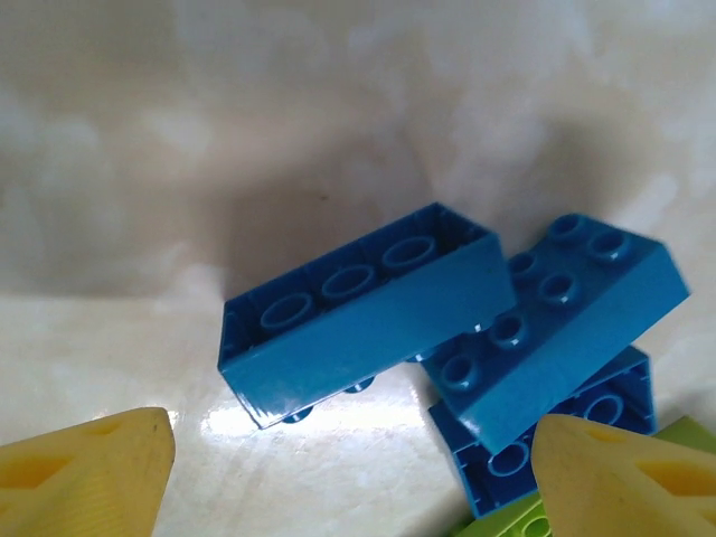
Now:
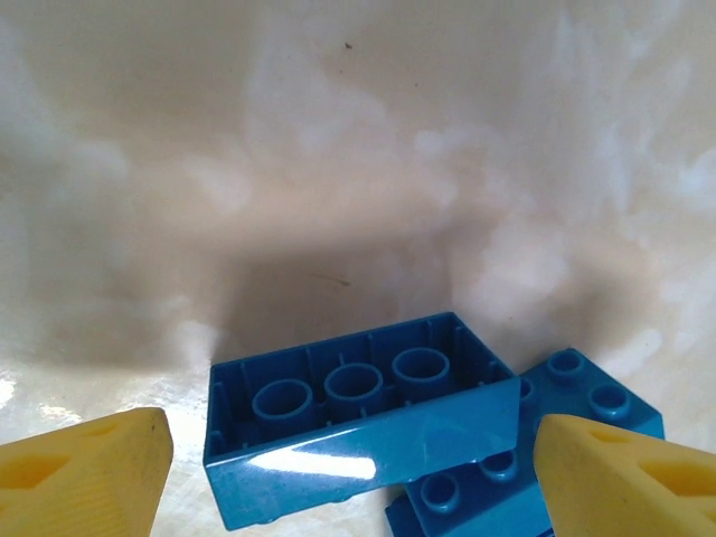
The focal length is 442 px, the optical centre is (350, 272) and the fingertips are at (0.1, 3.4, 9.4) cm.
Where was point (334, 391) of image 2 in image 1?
[330, 292]
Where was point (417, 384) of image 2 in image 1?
[405, 266]
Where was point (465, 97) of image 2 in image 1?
out of view
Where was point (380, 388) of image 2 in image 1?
[371, 278]
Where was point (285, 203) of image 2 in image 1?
[244, 133]
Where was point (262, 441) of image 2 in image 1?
[266, 340]
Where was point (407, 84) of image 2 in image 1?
out of view
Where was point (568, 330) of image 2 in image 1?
[566, 196]
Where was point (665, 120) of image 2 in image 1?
out of view
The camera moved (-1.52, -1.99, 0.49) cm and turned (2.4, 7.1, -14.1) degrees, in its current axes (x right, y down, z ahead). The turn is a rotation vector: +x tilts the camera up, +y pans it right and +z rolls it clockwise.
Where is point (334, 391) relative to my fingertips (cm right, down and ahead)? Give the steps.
Match in image 1: (330, 292)
Lens distortion: small
Without the rotation = (330, 292) rotated by (-2.4, -7.1, 14.1) degrees = (268, 298)
Parallax in y = 298 - 391 = -93 px
Pixels from centre = 298 - 272 = 26 px
Depth = (focal length * move down - pixels from centre * move ahead) / parallax = (442 * (-1.99) - 26 * 0.49) / (-93) = (-879.58 - 12.74) / (-93) = -892.32 / (-93) = 9.6 cm
Right of the camera = (x - centre x) * depth / focal length = (334 - 350) * 9.6 / 442 = -0.3 cm
Down from the camera = (y - centre y) * depth / focal length = (391 - 272) * 9.6 / 442 = 2.6 cm
Offset = (right, down, depth) - fingertips = (-0.3, 2.6, 9.6) - (0.1, 3.4, 9.4) = (-0.4, -0.8, 0.2) cm
Between the fingers? maybe
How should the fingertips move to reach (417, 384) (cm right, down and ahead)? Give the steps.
Match in image 1: (405, 266)
Lens distortion: small
Without the rotation = (405, 266) rotated by (-2.4, -7.1, 14.1) degrees = (348, 291)
Parallax in y = 291 - 384 = -93 px
Pixels from centre = 291 - 272 = 19 px
Depth = (focal length * move down - pixels from centre * move ahead) / parallax = (442 * (-1.99) - 19 * 0.49) / (-93) = (-879.58 - 9.31) / (-93) = -888.89 / (-93) = 9.6 cm
Right of the camera = (x - centre x) * depth / focal length = (417 - 350) * 9.6 / 442 = 1.5 cm
Down from the camera = (y - centre y) * depth / focal length = (384 - 272) * 9.6 / 442 = 2.4 cm
Offset = (right, down, depth) - fingertips = (1.5, 2.4, 9.6) - (0.1, 3.4, 9.4) = (1.4, -1.0, 0.2) cm
Between the fingers? maybe
